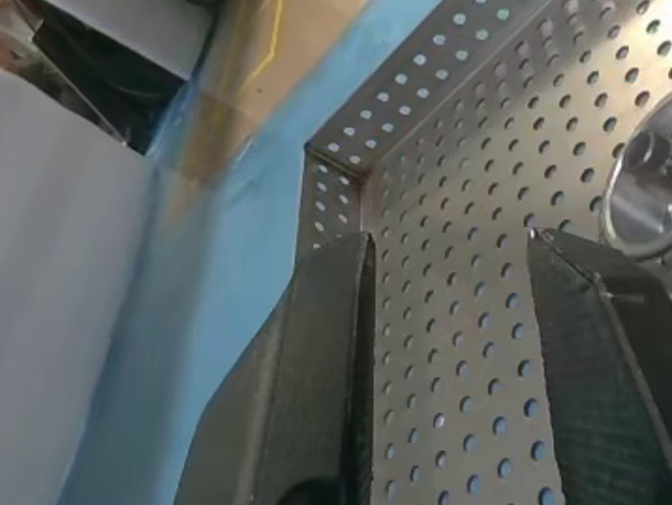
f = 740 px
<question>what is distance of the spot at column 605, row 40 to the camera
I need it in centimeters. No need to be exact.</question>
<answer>28 centimeters</answer>
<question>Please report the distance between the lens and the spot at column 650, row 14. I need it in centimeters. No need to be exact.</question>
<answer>26 centimeters</answer>
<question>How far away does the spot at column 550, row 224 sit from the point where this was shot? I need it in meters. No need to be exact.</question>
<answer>0.27 meters</answer>
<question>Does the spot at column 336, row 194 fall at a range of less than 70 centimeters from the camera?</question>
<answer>yes</answer>
